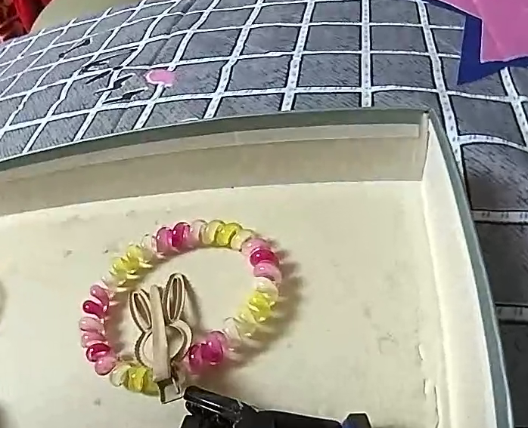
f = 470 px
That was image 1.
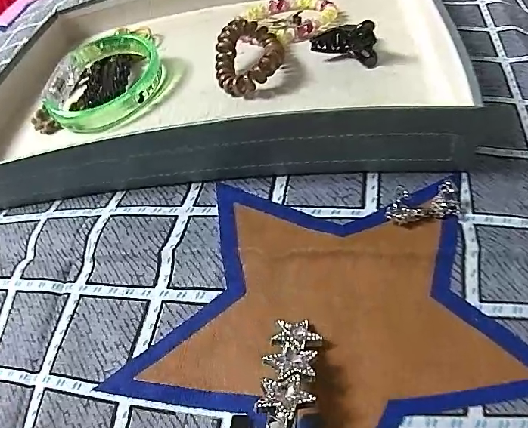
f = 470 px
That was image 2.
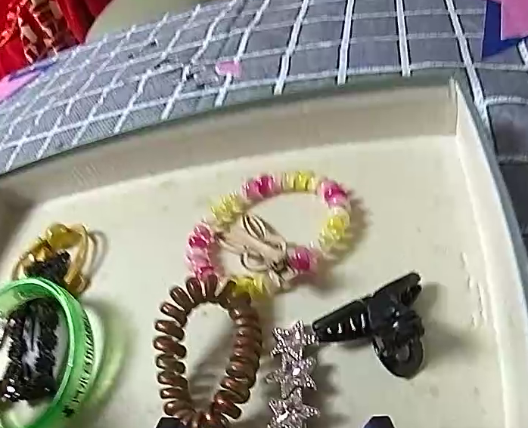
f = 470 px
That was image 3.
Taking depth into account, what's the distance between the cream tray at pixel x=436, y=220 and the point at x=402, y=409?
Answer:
about 0.081 meters
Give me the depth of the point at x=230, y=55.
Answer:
about 0.340 meters
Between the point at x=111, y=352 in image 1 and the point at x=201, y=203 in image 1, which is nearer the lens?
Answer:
the point at x=111, y=352 in image 1
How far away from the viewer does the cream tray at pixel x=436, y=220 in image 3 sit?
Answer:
about 0.184 meters
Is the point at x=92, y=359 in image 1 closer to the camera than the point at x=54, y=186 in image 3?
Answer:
yes
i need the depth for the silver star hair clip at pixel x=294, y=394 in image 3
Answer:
about 0.148 meters
